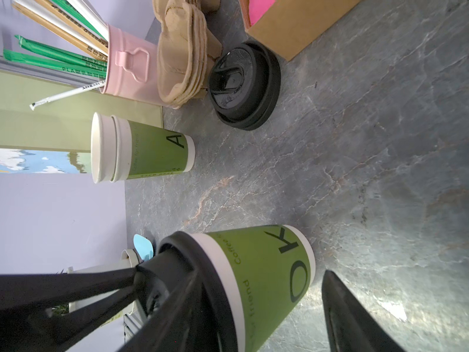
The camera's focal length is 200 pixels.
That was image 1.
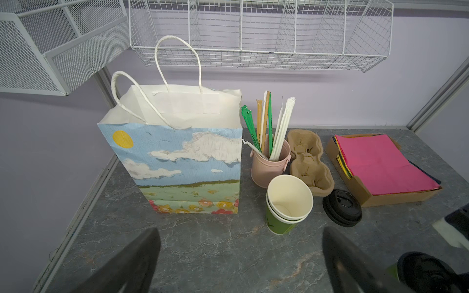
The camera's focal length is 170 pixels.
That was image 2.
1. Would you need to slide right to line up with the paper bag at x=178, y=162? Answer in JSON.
{"estimate": false}
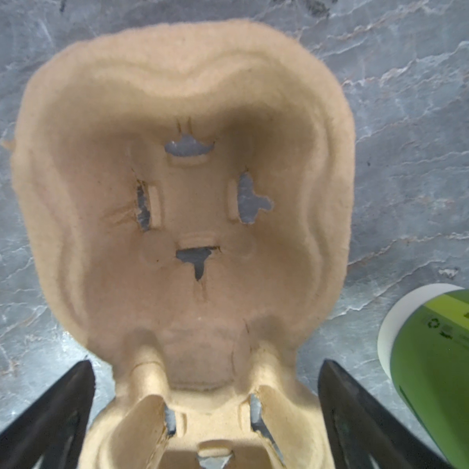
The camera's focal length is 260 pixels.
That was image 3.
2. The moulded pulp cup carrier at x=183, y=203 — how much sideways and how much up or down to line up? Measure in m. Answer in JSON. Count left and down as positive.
{"left_m": 0.009, "down_m": -0.041}
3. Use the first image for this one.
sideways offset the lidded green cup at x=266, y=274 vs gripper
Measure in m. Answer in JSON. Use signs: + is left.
{"left_m": -0.004}
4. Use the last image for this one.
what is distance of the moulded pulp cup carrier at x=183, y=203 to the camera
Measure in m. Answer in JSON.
{"estimate_m": 0.122}
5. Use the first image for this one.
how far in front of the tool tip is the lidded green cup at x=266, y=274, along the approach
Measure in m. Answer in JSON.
{"estimate_m": 0.022}
